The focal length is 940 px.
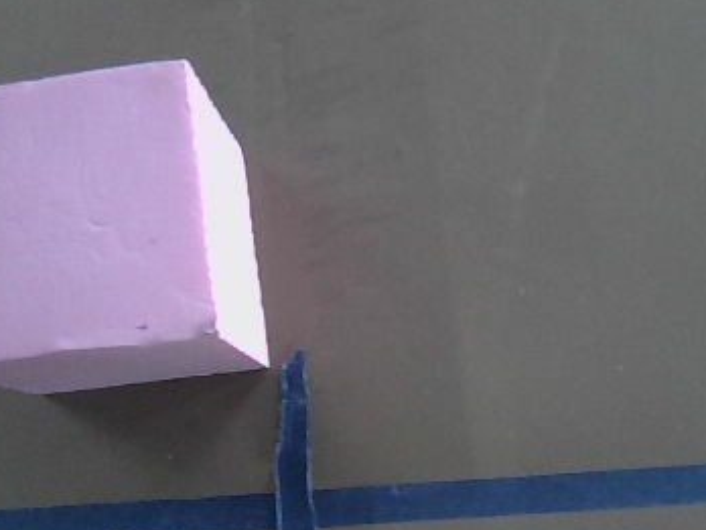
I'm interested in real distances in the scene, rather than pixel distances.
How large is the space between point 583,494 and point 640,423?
0.077 ft

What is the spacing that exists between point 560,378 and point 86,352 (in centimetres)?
12.0

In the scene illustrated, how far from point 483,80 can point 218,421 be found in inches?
4.63

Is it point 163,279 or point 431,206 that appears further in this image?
point 431,206

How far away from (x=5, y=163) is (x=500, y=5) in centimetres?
14.1

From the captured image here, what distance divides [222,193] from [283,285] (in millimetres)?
41

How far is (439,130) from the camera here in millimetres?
261

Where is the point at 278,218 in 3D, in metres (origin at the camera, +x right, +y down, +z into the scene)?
(-0.020, -0.013, 0.259)

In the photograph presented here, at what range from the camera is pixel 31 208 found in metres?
0.20

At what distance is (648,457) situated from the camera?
237 mm

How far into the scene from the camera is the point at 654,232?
25.0 cm

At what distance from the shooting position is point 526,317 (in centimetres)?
24.8

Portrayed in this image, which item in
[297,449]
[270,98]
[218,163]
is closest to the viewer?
[218,163]

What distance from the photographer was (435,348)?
9.75 inches

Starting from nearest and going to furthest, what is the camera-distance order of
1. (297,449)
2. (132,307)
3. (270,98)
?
1. (132,307)
2. (297,449)
3. (270,98)

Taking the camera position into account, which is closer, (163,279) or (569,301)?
(163,279)

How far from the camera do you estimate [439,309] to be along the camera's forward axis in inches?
9.84

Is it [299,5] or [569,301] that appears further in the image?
[299,5]

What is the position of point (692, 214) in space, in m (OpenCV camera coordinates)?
(0.090, -0.013, 0.251)

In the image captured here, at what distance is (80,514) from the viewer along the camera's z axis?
24.4cm

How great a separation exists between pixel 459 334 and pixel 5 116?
0.12m

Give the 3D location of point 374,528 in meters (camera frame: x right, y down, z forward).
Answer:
(0.005, 0.068, 0.238)

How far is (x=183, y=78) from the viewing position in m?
0.20
